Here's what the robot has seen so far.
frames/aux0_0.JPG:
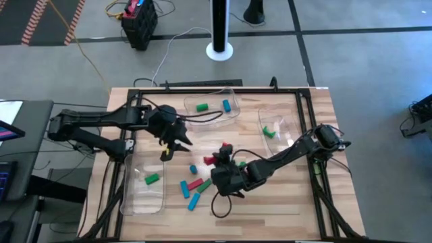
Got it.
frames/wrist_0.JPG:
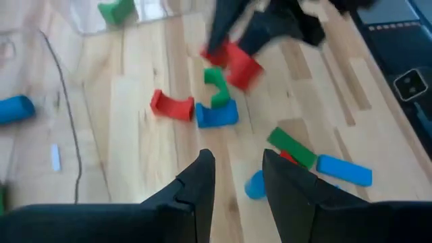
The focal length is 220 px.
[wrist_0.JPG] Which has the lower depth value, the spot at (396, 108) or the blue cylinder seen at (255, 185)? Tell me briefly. Looks like the blue cylinder seen at (255, 185).
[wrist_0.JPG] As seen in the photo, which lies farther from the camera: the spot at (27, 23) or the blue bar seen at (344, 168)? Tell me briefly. The spot at (27, 23) is deeper.
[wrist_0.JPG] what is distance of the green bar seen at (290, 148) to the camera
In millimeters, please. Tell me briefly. It's about 324 mm away.
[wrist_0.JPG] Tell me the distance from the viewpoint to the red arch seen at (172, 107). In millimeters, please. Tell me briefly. The depth is 344 mm.
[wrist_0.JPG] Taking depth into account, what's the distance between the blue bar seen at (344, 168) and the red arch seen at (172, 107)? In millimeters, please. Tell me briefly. Straight line: 274 mm.
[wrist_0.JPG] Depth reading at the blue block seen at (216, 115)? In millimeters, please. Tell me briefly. The camera is 341 mm from the blue block seen at (216, 115).
